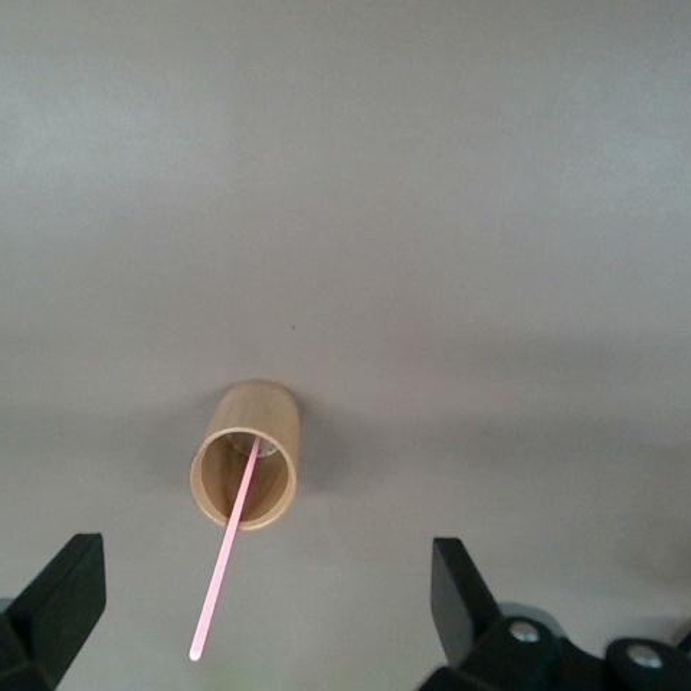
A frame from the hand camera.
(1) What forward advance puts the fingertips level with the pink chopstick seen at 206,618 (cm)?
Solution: 17.4 cm
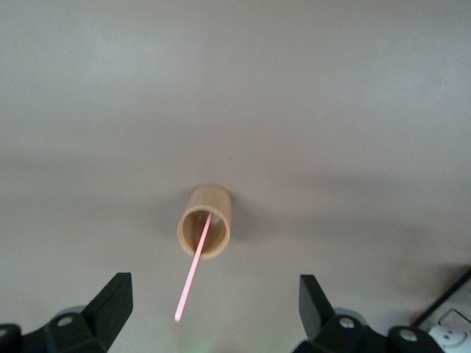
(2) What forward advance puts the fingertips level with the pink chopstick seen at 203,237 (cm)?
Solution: 27.7 cm
